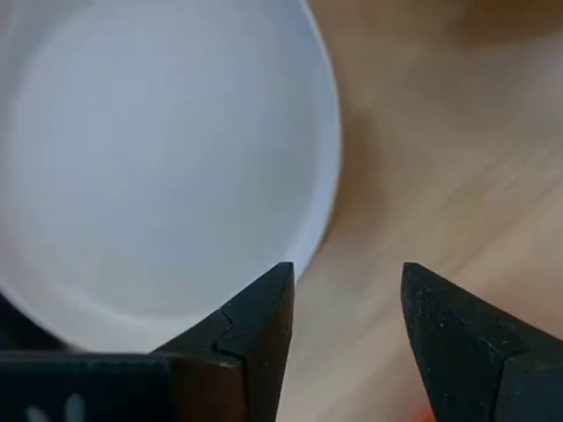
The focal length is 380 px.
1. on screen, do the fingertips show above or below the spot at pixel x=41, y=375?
above
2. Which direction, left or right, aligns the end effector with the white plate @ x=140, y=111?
left
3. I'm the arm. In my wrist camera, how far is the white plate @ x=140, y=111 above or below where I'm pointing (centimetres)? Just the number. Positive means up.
+4.1
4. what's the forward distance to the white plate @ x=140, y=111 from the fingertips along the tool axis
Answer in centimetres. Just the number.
7.6
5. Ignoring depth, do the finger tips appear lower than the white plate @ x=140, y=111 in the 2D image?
yes
